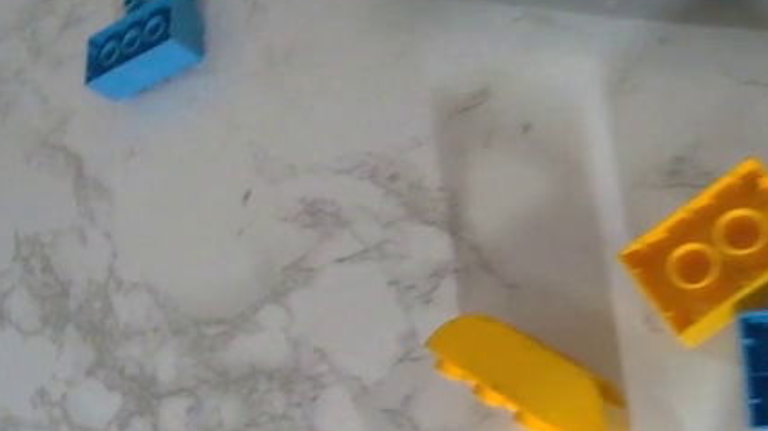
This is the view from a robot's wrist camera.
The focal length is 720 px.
Operator: Measured side to side, is the blue brick seen at <153, 46> larger than 0.02 m?
Robot: yes
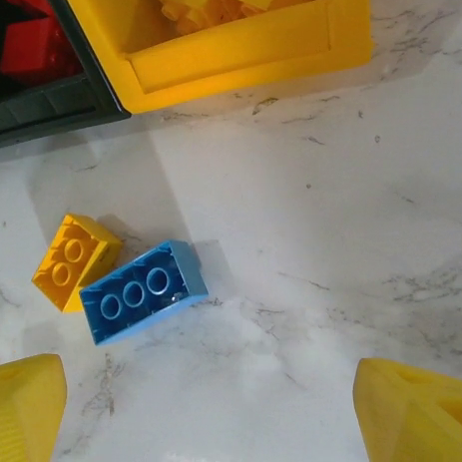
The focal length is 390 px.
Operator: Measured side to side, is the blue lego seen at <146, 291> larger than 0.05 m?
Robot: no
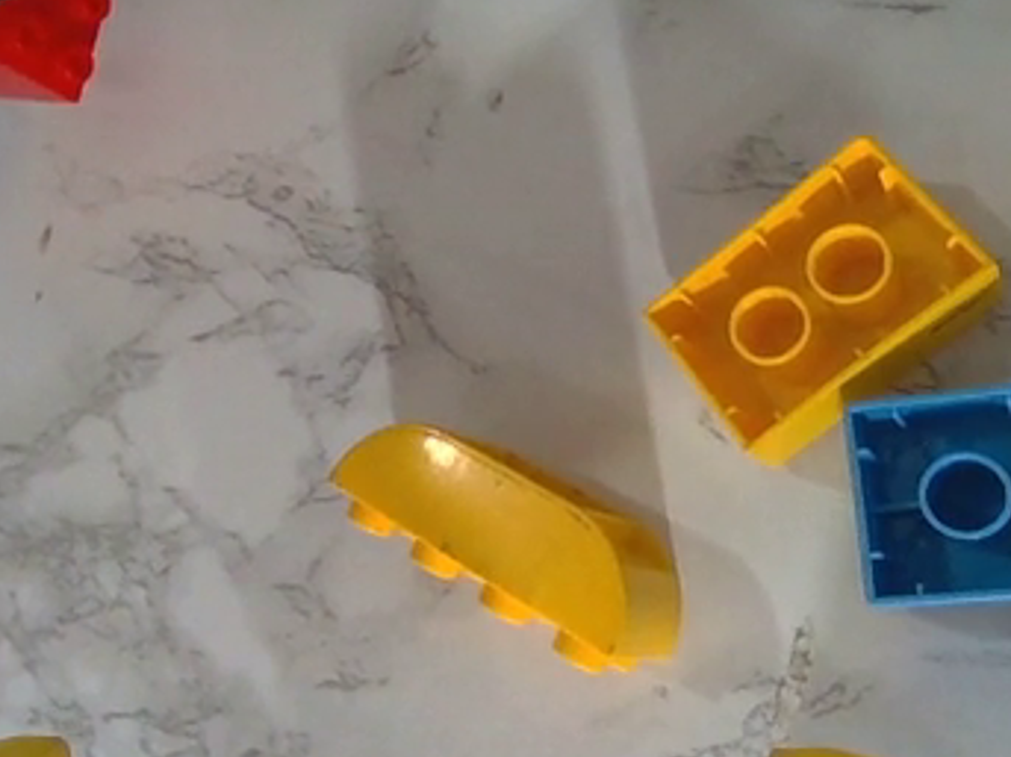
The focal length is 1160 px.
Operator: Measured side to side, is the yellow lego seen at <856, 275> larger than 0.035 m?
Robot: yes
